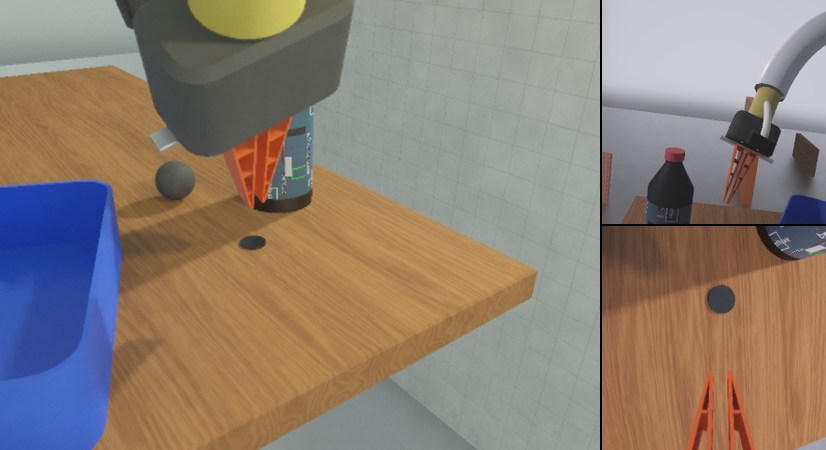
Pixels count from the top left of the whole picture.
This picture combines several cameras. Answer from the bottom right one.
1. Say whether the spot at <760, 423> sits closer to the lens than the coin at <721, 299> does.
Nope.
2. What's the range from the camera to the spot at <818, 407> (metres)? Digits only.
0.241
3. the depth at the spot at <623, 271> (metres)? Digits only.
0.169
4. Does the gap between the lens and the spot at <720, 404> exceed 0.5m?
Nope.
